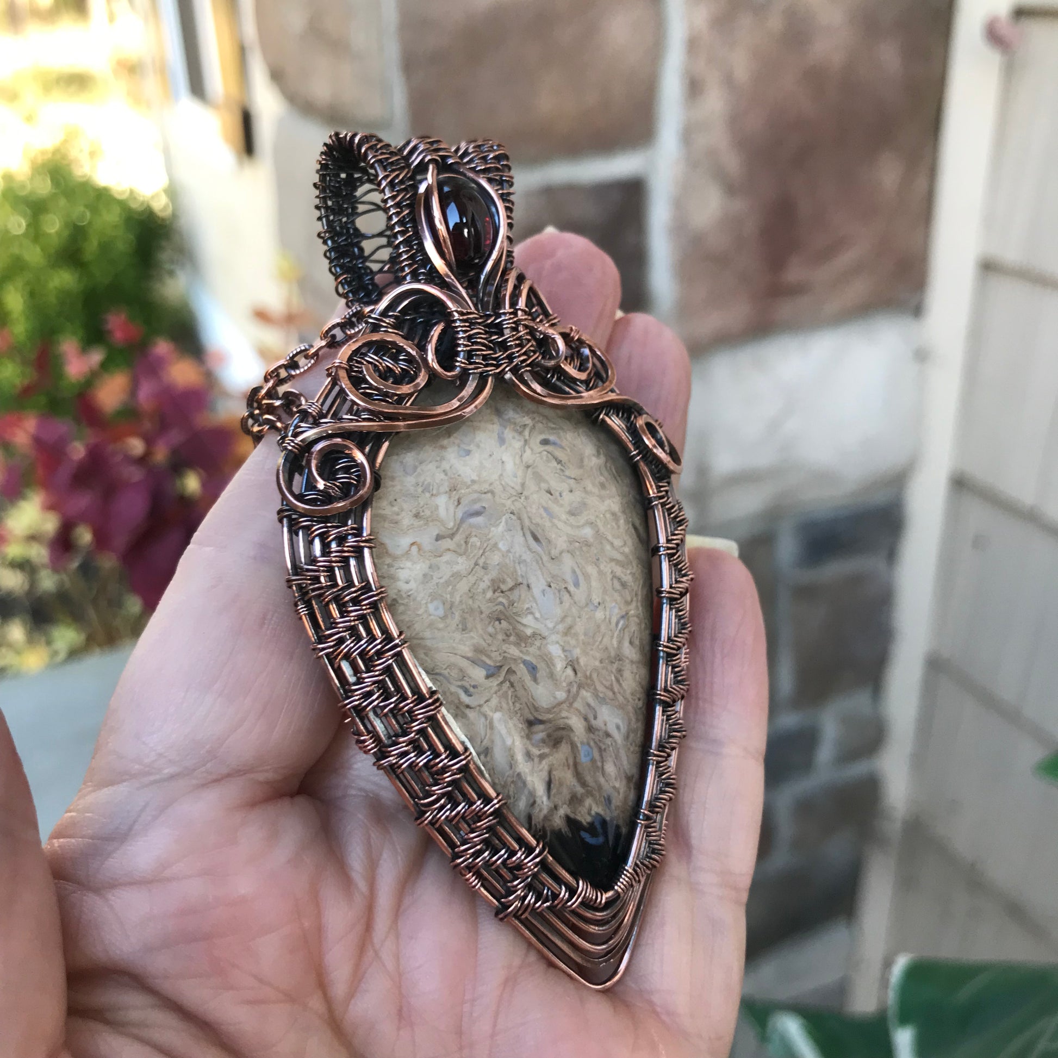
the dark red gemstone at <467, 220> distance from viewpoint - 16.8 cm.
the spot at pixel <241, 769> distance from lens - 15.4 cm.
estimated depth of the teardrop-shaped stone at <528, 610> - 16.3 cm.
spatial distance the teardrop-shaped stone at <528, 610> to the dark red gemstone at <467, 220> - 4.4 cm.
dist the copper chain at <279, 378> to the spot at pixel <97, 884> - 5.8 cm.
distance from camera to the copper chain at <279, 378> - 17.0 cm.
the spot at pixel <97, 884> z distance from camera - 14.8 cm.
